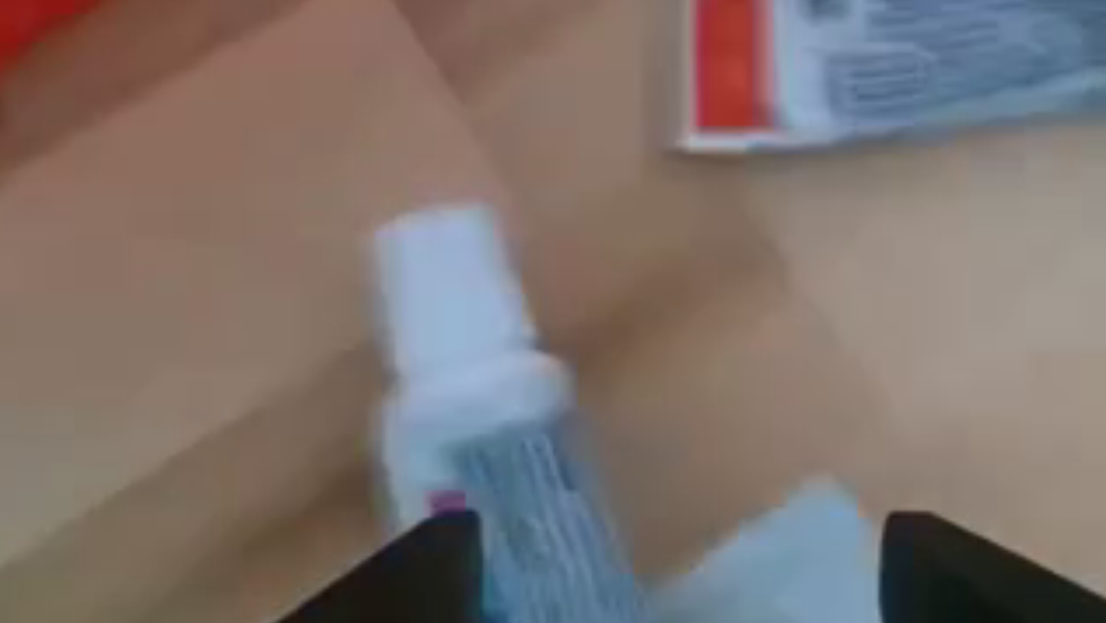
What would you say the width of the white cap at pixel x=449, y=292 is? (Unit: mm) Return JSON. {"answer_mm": 16}
